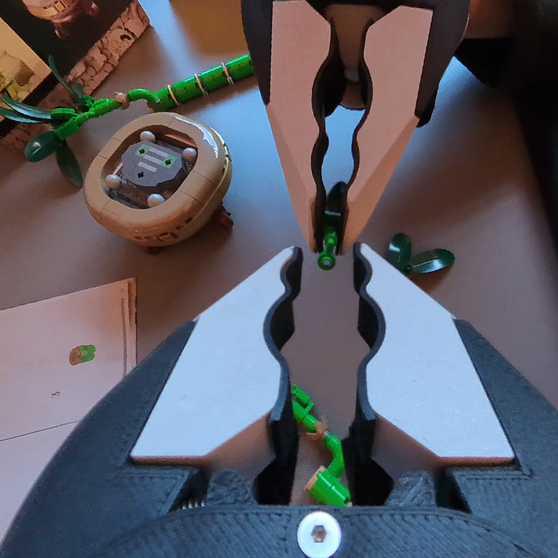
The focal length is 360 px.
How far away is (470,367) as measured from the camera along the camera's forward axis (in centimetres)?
7.5

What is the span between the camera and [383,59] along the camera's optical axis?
0.14m

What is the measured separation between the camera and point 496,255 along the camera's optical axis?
22.8 cm

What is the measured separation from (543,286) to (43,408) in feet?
1.14

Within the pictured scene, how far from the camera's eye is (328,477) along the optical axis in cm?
19.7

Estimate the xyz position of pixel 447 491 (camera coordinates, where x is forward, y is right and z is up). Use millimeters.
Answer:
(59, 29, -37)

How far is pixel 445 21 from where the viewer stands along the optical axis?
0.448 ft

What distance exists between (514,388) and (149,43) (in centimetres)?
46.5

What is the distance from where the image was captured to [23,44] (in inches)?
13.34

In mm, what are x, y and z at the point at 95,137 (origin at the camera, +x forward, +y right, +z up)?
(371, -167, 132)

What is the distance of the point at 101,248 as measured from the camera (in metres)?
0.32

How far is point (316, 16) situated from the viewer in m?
0.15

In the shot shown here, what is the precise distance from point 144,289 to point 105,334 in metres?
0.04
